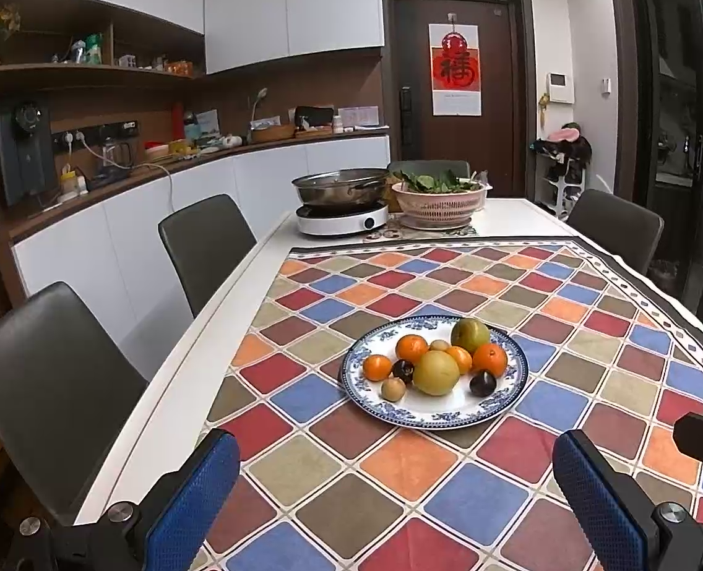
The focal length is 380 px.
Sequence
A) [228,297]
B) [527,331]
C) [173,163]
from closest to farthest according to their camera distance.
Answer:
[527,331] < [228,297] < [173,163]

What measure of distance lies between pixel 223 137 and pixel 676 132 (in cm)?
309.5

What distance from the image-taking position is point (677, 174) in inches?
67.45

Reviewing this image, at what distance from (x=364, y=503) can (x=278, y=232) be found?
909 mm

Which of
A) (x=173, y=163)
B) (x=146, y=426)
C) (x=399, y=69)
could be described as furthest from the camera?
(x=399, y=69)

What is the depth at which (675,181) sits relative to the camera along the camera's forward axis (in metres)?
1.602

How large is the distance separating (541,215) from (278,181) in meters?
1.472

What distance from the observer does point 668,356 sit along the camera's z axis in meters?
0.385

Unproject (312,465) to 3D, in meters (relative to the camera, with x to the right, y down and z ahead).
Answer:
(-0.040, 0.166, 0.326)

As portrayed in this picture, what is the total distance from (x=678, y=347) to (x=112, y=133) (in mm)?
2069

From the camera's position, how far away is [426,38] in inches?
82.87

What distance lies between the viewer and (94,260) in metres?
0.938

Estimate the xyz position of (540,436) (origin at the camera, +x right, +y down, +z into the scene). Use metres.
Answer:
(0.182, 0.145, 0.316)

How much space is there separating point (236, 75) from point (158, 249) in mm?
1305

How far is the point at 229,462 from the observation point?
106mm

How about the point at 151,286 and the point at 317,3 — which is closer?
the point at 151,286

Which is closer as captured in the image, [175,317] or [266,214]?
[175,317]

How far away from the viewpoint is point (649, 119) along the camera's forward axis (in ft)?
4.685

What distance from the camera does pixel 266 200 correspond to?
2127 mm

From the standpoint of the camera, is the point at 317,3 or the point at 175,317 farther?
the point at 317,3

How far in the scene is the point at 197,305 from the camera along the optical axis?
2.928ft

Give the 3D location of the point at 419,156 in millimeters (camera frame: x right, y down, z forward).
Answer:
(438, -871, 2428)

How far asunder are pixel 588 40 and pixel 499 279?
6.982 feet
